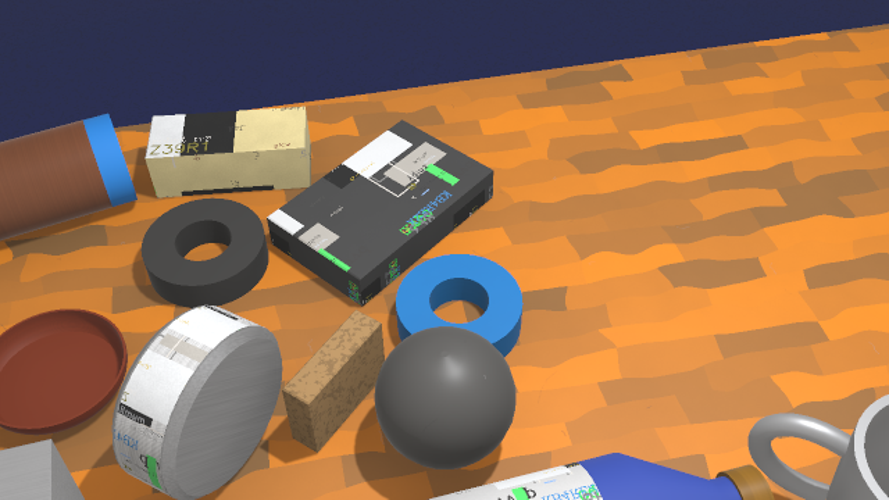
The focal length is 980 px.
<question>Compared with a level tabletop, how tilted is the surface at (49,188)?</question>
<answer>Approx. 64°</answer>
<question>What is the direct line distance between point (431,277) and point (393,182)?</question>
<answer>Approx. 0.074 m</answer>
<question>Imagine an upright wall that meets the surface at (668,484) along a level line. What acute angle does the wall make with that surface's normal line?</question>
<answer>Approx. 31°</answer>
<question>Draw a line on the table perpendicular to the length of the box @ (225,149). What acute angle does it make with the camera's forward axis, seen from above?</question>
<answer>Approx. 5°</answer>
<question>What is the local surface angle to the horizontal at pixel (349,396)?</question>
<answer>Approx. 90°</answer>
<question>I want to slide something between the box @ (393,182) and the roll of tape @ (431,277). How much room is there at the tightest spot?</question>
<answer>Approx. 0.014 m</answer>
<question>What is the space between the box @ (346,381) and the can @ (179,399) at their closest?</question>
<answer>Approx. 0.011 m</answer>
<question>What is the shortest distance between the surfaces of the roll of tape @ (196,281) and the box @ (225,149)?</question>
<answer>Approx. 0.023 m</answer>
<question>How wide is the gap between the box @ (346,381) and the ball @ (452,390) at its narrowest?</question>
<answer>Approx. 0.014 m</answer>
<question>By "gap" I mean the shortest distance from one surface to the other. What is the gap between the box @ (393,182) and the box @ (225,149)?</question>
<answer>Approx. 0.018 m</answer>
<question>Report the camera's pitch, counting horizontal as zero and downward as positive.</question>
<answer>Approx. 47°</answer>
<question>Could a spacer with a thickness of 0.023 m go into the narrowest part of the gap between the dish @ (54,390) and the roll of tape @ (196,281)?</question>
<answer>Yes</answer>
